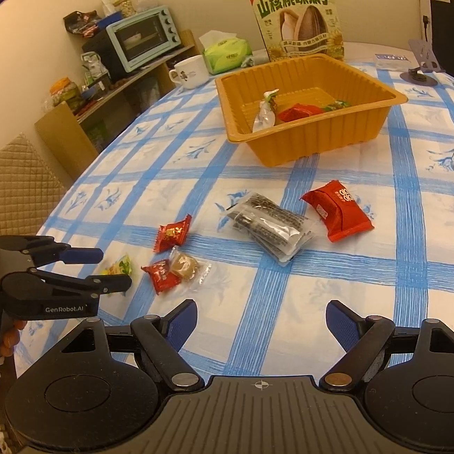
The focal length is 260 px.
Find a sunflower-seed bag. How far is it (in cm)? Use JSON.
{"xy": [298, 28], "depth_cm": 45.4}
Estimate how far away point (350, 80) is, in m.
0.329
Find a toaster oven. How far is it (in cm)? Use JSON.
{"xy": [141, 35], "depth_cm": 94.2}
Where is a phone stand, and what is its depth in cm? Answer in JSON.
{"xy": [424, 64], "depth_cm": 35.6}
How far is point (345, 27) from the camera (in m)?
0.869
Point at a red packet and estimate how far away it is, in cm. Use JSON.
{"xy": [338, 210], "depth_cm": 21.7}
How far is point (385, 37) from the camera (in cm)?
83.3
